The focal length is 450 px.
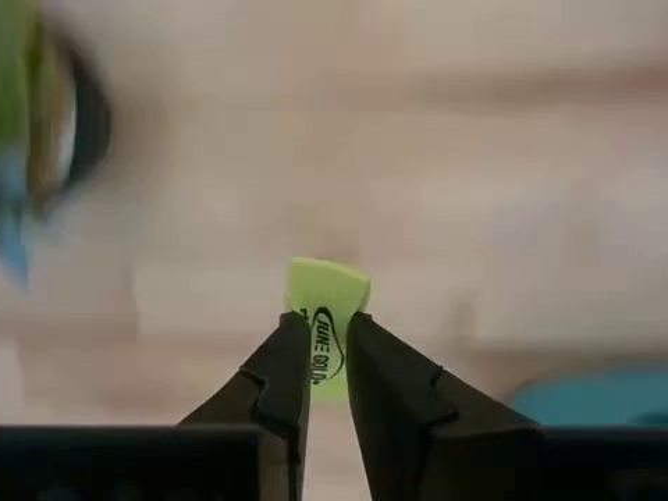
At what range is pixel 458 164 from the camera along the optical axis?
232 millimetres

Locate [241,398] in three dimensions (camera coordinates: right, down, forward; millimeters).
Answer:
(-13, 21, 64)

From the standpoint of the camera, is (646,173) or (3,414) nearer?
(646,173)

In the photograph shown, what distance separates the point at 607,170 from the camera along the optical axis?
0.769 feet

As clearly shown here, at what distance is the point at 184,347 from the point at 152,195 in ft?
0.293

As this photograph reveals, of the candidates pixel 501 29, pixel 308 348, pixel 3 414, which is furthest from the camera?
pixel 3 414

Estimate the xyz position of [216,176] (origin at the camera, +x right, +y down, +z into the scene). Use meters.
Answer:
(-0.062, -0.039, 0.231)

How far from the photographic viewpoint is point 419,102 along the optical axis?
0.224 meters

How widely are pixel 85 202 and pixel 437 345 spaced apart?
209mm

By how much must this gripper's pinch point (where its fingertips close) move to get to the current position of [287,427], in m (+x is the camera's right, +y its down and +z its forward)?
(-0.005, 0.003, -0.052)

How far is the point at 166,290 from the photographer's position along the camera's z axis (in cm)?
24.7

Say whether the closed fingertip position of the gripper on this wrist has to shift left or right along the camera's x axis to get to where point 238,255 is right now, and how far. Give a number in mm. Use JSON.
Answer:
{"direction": "left", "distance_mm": 51}

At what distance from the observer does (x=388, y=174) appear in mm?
233

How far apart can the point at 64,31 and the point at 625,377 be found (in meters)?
0.325

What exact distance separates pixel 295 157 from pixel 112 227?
10.8 cm

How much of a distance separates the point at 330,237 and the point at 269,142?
2.29 inches

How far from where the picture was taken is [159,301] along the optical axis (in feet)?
0.815

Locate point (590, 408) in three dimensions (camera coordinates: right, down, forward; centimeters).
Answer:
(11.9, 7.4, 22.1)

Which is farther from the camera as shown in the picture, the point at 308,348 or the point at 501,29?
the point at 501,29

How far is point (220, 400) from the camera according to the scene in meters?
0.064

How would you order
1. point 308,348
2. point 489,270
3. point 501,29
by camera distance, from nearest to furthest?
point 308,348
point 501,29
point 489,270

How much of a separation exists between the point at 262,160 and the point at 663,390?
0.215m

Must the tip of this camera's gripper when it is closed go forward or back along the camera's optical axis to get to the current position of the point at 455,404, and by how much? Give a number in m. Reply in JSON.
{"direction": "back", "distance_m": 0.044}

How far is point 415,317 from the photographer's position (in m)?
0.252

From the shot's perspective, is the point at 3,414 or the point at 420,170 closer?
the point at 420,170

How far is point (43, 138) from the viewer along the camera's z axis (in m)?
0.157

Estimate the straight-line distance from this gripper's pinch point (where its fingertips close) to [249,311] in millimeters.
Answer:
149
